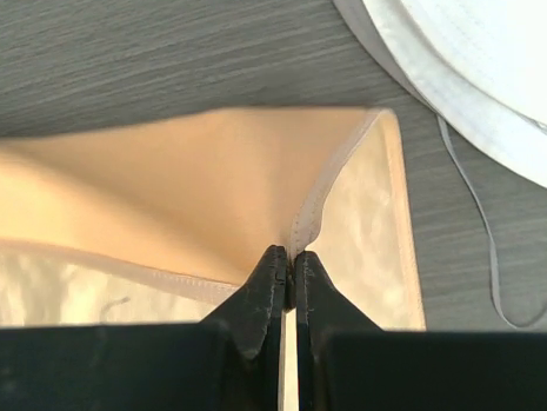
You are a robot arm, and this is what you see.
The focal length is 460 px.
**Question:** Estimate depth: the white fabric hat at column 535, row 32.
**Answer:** around 204 millimetres

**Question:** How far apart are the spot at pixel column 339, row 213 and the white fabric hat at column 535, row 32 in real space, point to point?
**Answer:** around 126 millimetres

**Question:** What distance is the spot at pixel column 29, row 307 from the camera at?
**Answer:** around 292 millimetres

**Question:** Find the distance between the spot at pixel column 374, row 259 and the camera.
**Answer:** around 243 millimetres

